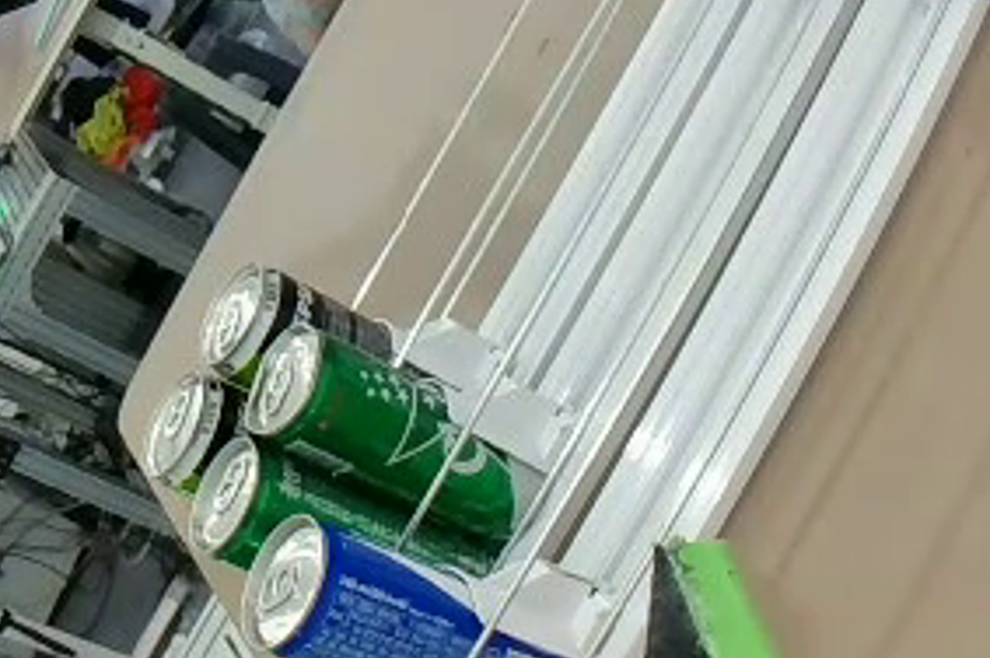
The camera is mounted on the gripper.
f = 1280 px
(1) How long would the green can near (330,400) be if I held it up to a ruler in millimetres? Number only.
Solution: 126
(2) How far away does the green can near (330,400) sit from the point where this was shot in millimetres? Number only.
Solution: 501
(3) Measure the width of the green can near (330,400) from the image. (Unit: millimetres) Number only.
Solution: 47
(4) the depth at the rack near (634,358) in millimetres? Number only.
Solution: 557
